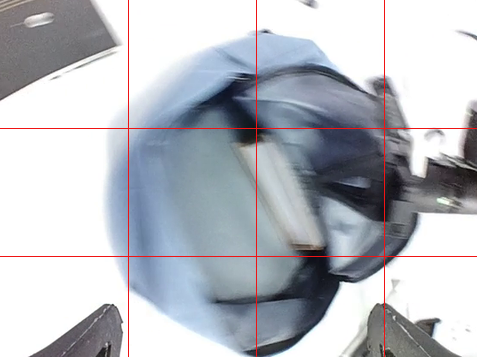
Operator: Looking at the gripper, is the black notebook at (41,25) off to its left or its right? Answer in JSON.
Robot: {"value": "left"}
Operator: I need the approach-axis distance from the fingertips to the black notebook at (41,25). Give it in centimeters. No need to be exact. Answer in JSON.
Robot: {"value_cm": 18}
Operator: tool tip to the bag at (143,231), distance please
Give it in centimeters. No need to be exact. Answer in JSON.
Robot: {"value_cm": 16}
